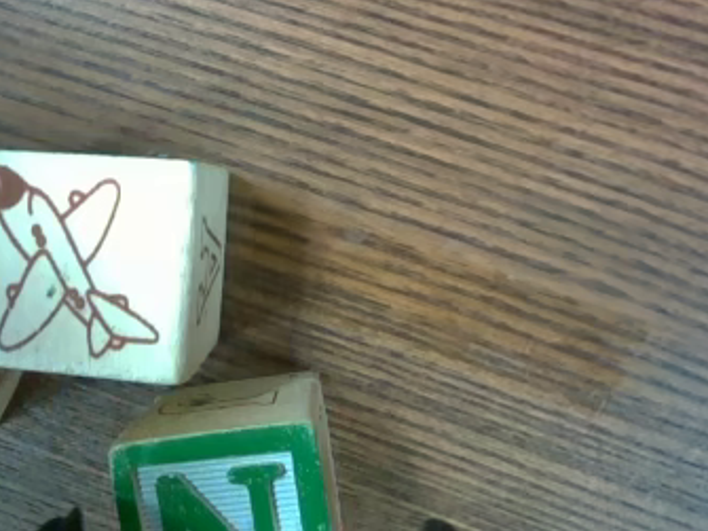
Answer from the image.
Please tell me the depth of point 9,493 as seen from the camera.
12.1cm
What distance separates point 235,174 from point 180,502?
5.5cm
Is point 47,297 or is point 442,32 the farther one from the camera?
point 442,32
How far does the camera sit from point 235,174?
11.8cm
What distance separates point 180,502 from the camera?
9.1cm
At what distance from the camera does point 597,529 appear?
12.5cm
